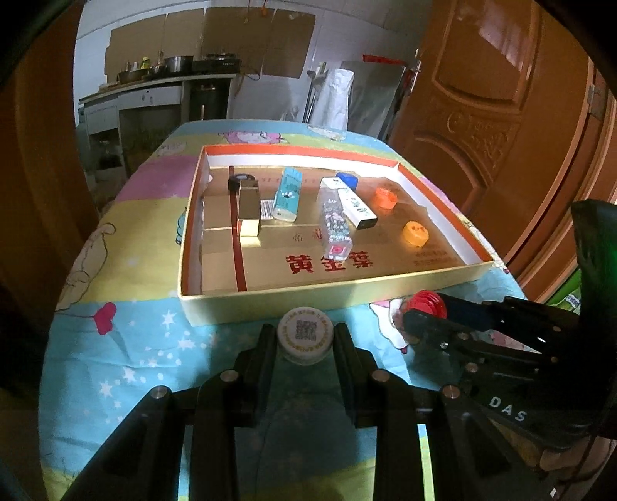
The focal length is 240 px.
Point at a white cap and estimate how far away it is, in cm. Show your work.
Pixel: (305, 331)
Edge pixels: (305, 306), (305, 365)
Apparent size = 365 − 306 = 59 px
Actual size ≈ 3.1 cm
Depth = focal length × actual size ÷ apparent size = 240 × 3.1 ÷ 59 = 12.6 cm
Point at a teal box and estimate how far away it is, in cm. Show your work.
Pixel: (288, 194)
Edge pixels: (276, 192), (299, 196)
Apparent size = √((299 − 276)² + (196 − 192)²) = 23 px
Actual size ≈ 2.3 cm
Depth = focal length × actual size ÷ apparent size = 240 × 2.3 ÷ 23 = 24.0 cm
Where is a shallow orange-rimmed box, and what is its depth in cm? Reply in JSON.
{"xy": [230, 279], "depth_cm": 16.3}
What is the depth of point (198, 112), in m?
1.245
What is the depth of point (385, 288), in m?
0.161
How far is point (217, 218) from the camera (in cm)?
19.8
